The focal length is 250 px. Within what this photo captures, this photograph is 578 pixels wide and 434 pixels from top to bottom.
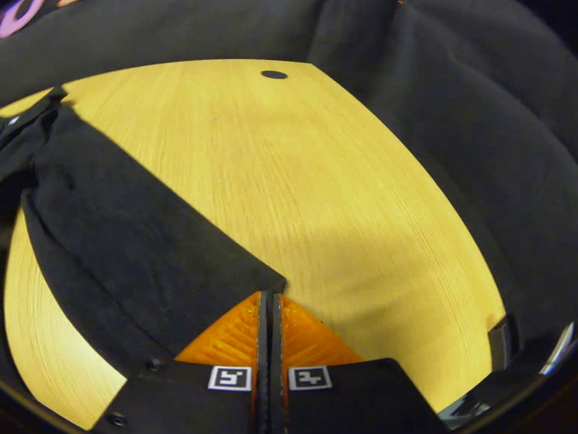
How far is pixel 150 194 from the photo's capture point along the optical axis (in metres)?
0.177

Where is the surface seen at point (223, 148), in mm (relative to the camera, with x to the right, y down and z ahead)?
(-63, -78, 230)

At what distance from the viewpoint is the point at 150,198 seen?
0.572ft

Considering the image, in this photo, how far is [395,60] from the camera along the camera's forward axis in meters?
0.501

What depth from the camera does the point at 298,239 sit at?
0.180m

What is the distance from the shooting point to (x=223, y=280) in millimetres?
148

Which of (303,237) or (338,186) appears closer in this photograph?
(303,237)

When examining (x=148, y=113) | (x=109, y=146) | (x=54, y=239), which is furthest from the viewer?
(x=148, y=113)

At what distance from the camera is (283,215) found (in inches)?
7.54

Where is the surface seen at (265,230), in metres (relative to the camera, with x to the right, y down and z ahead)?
(-0.017, 0.011, 0.179)

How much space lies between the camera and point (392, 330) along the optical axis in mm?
148

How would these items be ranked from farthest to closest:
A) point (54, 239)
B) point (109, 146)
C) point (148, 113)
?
point (148, 113), point (109, 146), point (54, 239)

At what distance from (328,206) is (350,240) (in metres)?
0.038

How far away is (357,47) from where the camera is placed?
498mm

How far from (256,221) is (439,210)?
20.4 cm

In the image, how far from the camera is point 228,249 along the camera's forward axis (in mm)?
164

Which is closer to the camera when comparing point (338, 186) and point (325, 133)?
point (338, 186)

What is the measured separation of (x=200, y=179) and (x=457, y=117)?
0.736m

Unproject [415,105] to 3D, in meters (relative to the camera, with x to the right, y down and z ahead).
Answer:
(0.414, -0.404, 0.641)

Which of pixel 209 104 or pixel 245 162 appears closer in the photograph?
pixel 245 162

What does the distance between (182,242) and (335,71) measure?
654mm

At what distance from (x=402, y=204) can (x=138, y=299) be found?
0.244 meters

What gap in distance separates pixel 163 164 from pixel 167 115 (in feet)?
0.363
